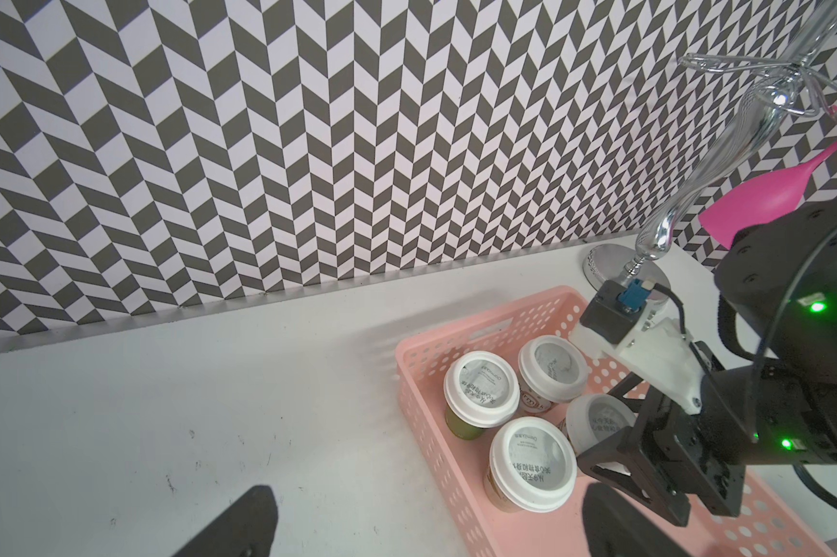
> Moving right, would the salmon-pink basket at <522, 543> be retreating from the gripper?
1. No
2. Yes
2. Yes
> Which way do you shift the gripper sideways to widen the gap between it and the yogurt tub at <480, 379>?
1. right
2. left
2. left
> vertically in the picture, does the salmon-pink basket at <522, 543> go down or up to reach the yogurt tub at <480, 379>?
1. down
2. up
2. up
